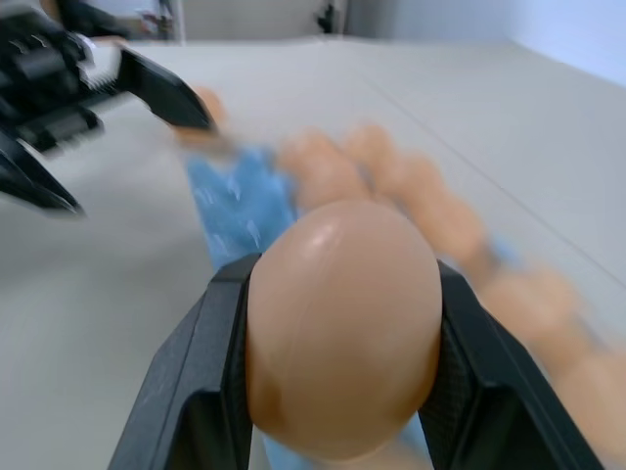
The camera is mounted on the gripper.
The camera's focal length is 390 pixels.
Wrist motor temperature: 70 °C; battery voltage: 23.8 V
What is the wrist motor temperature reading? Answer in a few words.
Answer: 70 °C
Distance of the point at (244, 305) from the lens, in inches? Number only.
Answer: 2.8
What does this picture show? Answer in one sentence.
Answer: A dark gripper holds a brown egg up close, with more brown eggs in a blue carton on a pale table behind it and part of another dark gripper at the left.
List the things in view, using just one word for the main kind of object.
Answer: Eggs
